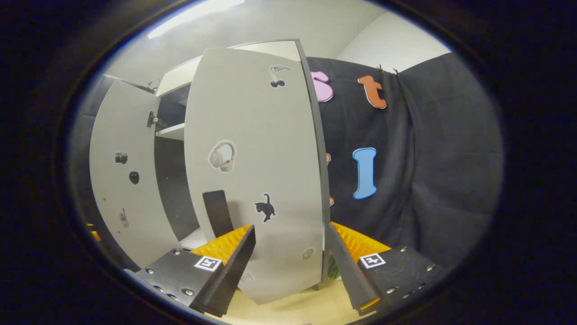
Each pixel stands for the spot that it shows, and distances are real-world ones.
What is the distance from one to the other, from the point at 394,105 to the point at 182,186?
4.171 feet

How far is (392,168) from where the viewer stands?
72.7 centimetres

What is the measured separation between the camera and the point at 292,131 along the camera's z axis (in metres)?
0.282

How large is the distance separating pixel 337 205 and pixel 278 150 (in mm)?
599

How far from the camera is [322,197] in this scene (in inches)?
12.33

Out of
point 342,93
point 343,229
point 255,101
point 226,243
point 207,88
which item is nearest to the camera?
point 226,243

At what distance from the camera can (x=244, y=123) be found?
0.233 metres

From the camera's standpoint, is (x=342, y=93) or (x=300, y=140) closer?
(x=300, y=140)

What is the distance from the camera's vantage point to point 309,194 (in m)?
0.298

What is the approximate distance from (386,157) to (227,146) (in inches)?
33.17

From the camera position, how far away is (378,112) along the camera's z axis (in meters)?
0.692

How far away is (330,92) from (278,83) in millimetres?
523

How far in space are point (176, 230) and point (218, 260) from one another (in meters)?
0.497

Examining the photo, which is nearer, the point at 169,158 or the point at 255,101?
the point at 255,101

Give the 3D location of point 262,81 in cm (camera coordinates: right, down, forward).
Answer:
(-5.5, -19.7, 24.6)

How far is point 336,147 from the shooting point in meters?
0.688

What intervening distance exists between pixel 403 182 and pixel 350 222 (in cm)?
47.0

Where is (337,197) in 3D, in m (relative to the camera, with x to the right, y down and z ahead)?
(0.257, 0.188, 0.718)

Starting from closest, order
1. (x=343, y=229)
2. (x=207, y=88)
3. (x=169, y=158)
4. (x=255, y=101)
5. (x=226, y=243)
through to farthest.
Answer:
(x=226, y=243) → (x=343, y=229) → (x=207, y=88) → (x=255, y=101) → (x=169, y=158)

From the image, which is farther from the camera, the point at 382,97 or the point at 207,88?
the point at 382,97

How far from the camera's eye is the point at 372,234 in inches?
30.46

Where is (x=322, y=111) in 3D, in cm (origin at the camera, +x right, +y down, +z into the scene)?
(17.0, -30.9, 66.6)

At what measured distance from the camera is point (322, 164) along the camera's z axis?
0.317m
